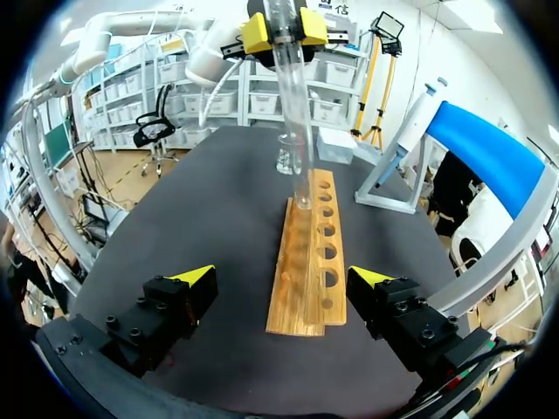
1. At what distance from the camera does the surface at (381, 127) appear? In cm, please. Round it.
The camera is 203 centimeters from the surface at (381, 127).
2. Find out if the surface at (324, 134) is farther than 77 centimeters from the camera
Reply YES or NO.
NO
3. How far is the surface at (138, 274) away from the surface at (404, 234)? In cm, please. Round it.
It comes to 49 centimeters.
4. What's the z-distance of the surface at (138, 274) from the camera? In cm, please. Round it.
Looks like 20 centimeters.
